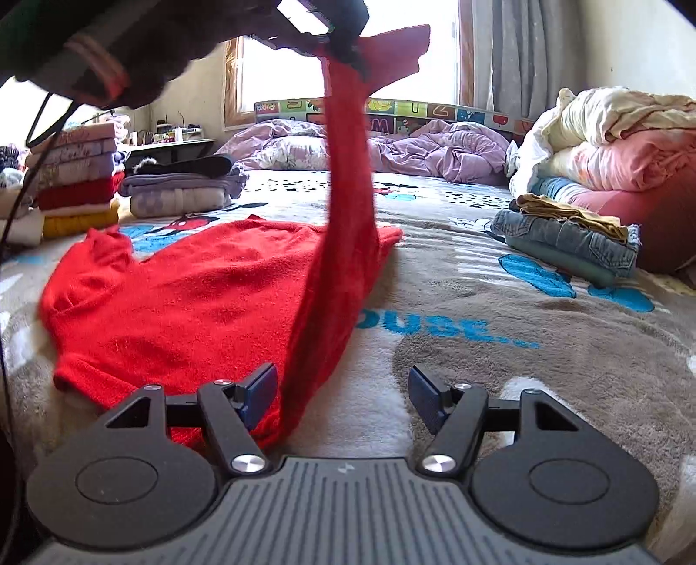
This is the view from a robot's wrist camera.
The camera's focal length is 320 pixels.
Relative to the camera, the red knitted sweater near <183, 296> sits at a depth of 255 millimeters.
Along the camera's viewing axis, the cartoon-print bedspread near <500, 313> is 252 millimeters out.
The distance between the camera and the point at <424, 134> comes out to 1586 millimeters.
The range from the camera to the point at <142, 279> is 280 millimeters.
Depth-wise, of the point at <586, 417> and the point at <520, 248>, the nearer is the point at <586, 417>.
